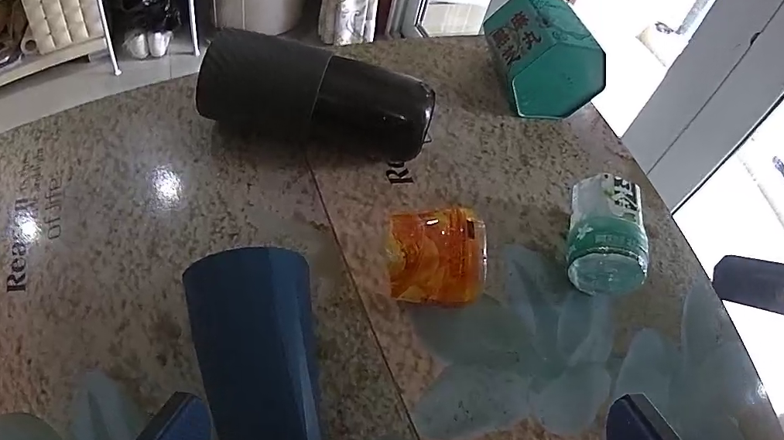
**If the fingers spread to 4 in, is the orange jar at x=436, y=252 narrow enough for them?
a) Yes b) No**
a

**From the camera's view, does the orange jar sit to the right or to the left of the blue cup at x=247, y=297?
a) right b) left**
a

